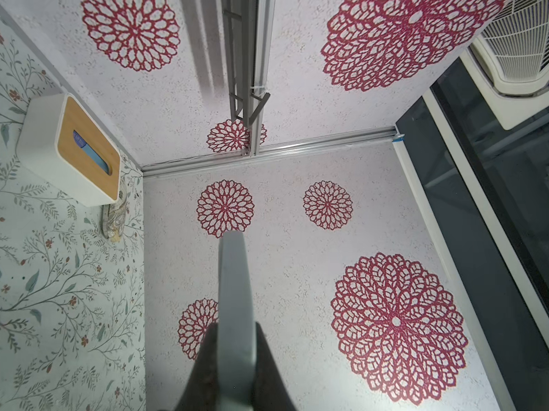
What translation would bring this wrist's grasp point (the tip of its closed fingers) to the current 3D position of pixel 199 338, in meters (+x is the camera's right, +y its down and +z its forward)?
(-0.214, 0.329, 0.579)

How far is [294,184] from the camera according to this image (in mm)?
861

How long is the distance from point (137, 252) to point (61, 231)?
0.950ft

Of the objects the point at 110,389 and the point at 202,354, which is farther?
the point at 110,389

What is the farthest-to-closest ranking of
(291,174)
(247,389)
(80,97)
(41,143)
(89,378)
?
(291,174)
(80,97)
(89,378)
(41,143)
(247,389)

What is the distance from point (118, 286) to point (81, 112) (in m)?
0.361

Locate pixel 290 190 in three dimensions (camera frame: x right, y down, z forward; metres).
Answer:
(0.050, -0.051, 0.852)

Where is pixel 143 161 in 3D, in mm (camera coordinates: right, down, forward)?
(-465, -149, 757)

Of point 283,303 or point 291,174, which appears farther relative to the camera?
point 291,174

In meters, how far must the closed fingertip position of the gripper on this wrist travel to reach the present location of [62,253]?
0.415

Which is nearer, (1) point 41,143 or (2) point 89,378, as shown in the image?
(1) point 41,143

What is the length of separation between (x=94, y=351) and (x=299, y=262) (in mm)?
575

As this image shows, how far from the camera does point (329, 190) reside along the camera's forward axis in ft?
2.848

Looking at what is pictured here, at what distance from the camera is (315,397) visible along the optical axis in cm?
67.4

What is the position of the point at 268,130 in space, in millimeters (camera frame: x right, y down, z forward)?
(-25, -234, 767)

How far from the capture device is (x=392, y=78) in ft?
2.236

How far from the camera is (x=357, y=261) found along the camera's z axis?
2.639ft

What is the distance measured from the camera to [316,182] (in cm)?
87.3

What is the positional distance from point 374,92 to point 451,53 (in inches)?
6.75

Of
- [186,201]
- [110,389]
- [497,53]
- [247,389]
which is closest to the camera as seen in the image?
[247,389]

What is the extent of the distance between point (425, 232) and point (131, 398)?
96.4cm

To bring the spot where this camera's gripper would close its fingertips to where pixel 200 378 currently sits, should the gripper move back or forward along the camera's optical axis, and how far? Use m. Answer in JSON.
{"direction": "back", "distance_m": 0.035}

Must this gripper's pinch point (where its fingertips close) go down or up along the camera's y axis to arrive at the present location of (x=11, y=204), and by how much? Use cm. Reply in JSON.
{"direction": "up", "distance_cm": 5.1}

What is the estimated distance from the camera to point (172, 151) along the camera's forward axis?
748mm

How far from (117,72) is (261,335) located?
58.4 cm

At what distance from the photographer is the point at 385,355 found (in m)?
0.732

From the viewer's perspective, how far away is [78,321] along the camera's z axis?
1.156ft
